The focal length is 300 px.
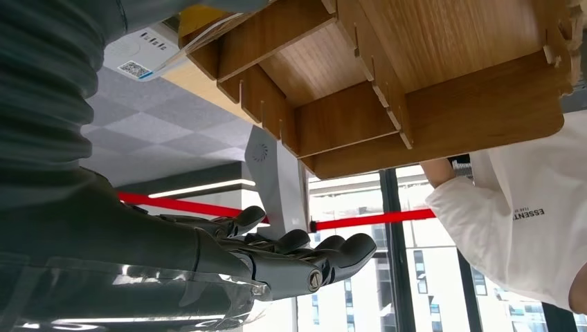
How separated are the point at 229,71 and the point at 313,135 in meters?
0.097

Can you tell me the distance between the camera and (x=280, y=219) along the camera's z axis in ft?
4.415

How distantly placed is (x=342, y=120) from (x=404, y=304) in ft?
11.506

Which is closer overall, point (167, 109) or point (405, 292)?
point (167, 109)

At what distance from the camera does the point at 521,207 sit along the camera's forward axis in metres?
0.728

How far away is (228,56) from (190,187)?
3918 mm

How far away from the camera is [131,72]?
28.1 centimetres

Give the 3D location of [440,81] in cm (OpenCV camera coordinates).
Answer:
(11.7, -7.0, 23.4)

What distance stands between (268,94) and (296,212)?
1237mm

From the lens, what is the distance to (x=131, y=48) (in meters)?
0.249

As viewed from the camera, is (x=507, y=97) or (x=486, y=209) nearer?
(x=507, y=97)

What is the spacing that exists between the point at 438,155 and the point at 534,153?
0.701m

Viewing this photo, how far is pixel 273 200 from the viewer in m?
1.382

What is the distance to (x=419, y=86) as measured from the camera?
0.241 m

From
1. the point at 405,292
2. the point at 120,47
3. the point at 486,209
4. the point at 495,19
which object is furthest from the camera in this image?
the point at 405,292

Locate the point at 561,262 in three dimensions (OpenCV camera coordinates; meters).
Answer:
(0.597, 0.206, 0.656)

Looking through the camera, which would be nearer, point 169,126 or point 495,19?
point 495,19

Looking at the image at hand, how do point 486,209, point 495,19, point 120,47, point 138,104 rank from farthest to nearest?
point 138,104 → point 486,209 → point 120,47 → point 495,19

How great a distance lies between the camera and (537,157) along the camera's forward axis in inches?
28.58

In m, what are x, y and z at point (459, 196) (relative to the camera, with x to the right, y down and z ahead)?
(0.457, 0.073, 0.812)

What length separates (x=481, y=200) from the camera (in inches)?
30.67

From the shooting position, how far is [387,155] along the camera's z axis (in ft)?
0.828

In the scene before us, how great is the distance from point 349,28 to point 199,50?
103 mm
